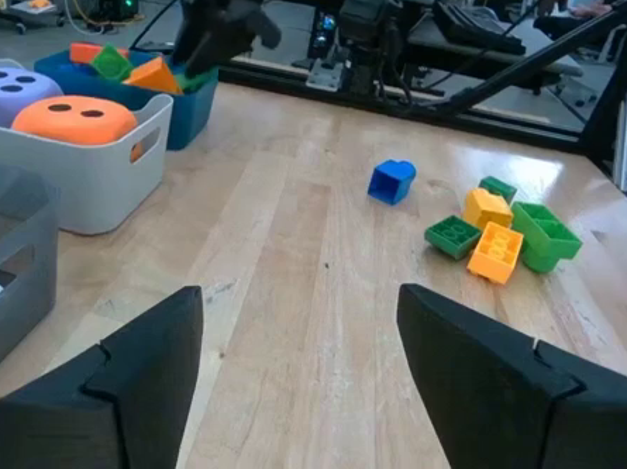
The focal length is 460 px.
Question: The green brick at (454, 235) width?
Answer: Approximately 3.7cm.

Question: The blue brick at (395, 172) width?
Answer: Approximately 4.2cm.

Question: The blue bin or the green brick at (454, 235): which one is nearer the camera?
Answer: The green brick.

